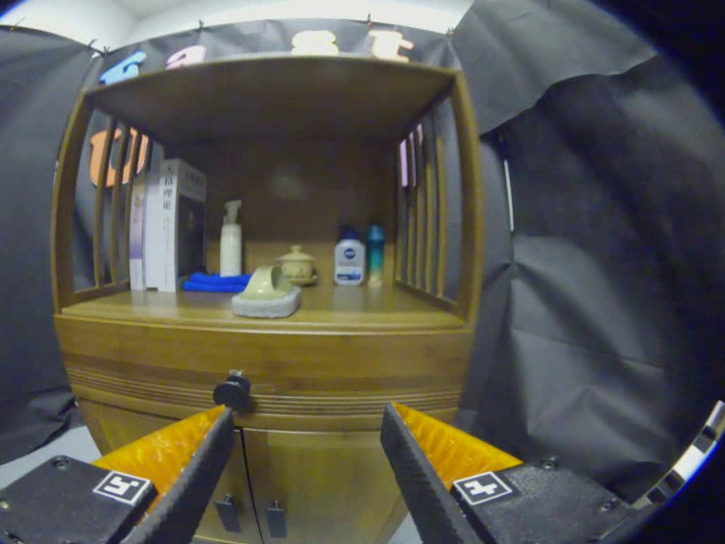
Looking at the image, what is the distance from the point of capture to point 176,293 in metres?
0.460

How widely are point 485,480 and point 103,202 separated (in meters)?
0.589

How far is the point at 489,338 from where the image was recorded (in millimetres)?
943

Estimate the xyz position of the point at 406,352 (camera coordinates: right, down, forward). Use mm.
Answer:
(51, 101, 333)

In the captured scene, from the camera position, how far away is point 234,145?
2.020 ft

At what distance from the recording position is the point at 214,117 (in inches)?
18.18

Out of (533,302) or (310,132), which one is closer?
(310,132)

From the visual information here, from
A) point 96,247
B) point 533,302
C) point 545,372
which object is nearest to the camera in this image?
point 96,247

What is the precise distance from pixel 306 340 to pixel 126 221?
439mm

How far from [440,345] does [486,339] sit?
70.2cm

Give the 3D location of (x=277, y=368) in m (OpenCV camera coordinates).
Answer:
(-0.089, 0.120, 0.312)

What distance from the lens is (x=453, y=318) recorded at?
369mm

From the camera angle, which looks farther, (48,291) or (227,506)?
(48,291)

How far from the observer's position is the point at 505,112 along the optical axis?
786mm

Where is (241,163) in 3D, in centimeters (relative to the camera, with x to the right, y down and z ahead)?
(-26.3, -28.7, 62.3)

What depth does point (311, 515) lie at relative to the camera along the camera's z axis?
33.9 cm

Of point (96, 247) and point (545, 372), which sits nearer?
point (96, 247)

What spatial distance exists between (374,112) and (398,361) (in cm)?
46.9

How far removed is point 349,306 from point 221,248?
1.112 feet

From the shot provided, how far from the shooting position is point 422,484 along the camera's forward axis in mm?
81

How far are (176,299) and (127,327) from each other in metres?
0.134

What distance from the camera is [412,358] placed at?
13.20 inches

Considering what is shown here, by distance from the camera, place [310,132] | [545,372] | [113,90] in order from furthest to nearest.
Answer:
[545,372] → [310,132] → [113,90]
